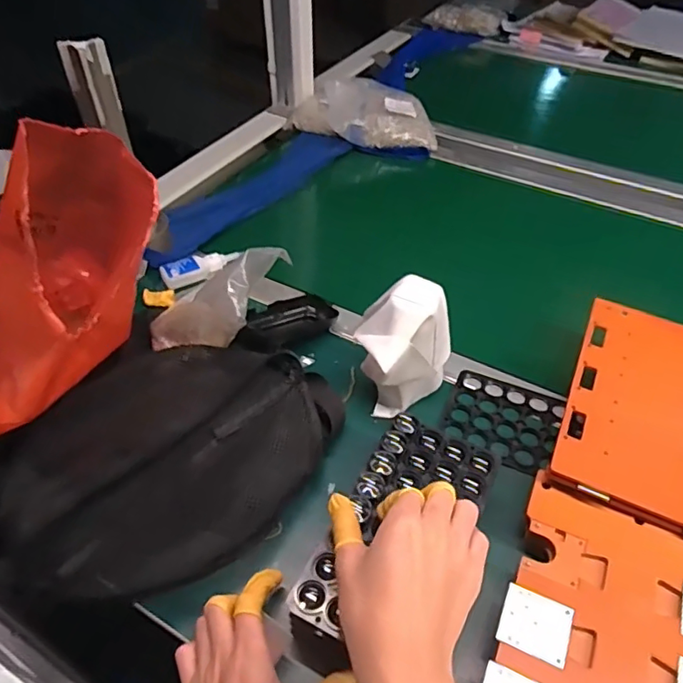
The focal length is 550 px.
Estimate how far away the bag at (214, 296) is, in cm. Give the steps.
Opposite edges: (156, 350), (286, 252)
True size ~ 16.8 cm
Size in the image = sqrt((286 - 156)**2 + (350 - 252)**2) = 163 px
Distance = focal length * true size / size in the image = 550 * 16.8 / 163 = 56.7 cm
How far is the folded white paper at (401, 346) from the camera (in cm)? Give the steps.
Opposite edges: (401, 278), (401, 413)
True size ~ 13.2 cm
Size in the image = 413 - 278 = 135 px
Distance = focal length * true size / size in the image = 550 * 13.2 / 135 = 53.8 cm
